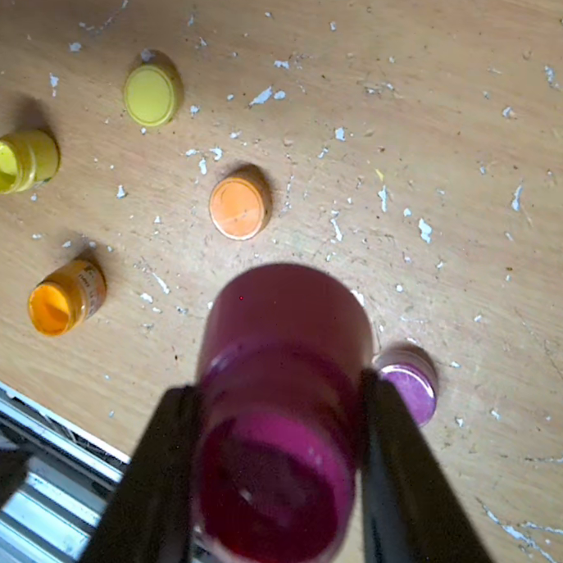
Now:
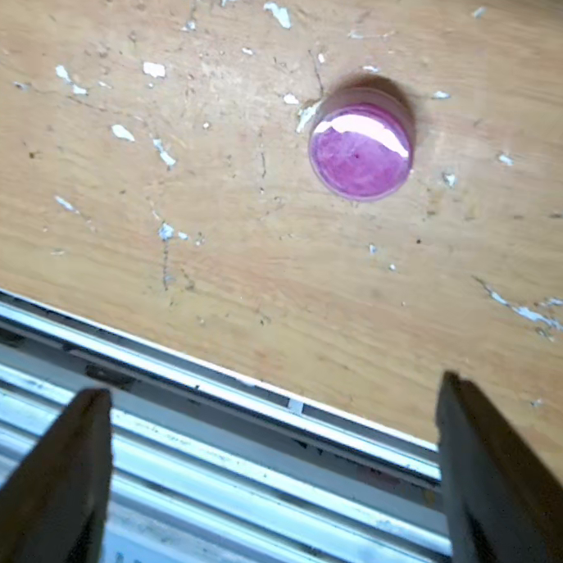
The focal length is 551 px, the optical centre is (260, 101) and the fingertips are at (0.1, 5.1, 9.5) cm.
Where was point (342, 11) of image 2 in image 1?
[397, 303]
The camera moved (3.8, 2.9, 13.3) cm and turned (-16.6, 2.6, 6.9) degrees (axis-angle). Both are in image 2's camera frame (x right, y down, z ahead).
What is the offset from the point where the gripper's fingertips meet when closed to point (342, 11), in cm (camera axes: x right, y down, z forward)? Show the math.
In image 1: (397, 303)
Lens distortion: small, but non-square pixels can throw off triangulation
Estimated depth ~ 16.7 cm
Right of the camera ~ 2.5 cm
Down from the camera ~ -2.5 cm
From the fingertips = (right, down, depth) - fingertips = (2.5, -2.5, 16.7) - (0.1, 5.1, 9.5) = (2.4, -7.6, 7.2) cm
Is that point where the fingertips would close? no
